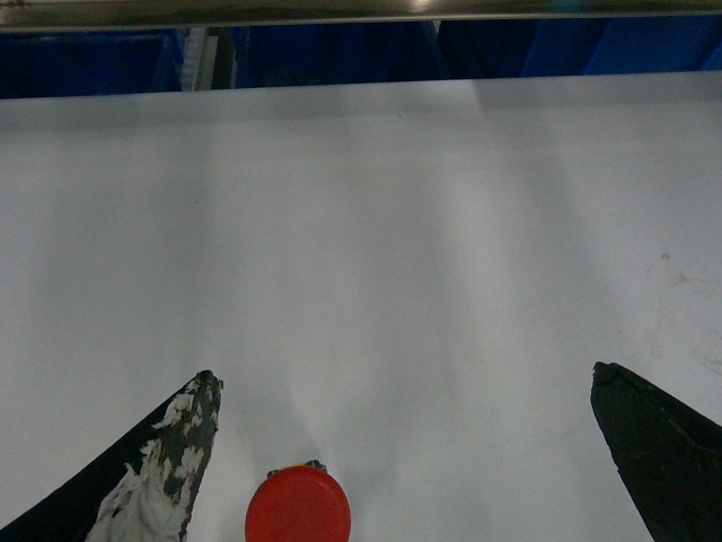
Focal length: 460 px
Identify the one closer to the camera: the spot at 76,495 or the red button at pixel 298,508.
The spot at 76,495.
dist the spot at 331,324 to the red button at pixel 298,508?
121 mm.
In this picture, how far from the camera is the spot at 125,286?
268 mm.
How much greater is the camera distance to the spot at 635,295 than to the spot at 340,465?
54 mm.
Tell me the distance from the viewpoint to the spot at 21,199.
290 mm.
